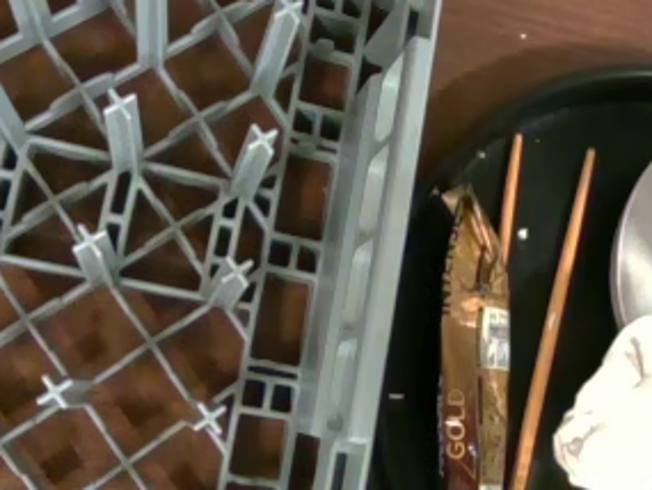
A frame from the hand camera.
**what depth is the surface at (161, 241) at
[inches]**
13.5 in

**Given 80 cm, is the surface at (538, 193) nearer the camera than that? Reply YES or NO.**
YES

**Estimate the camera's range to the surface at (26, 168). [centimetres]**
33.8 cm

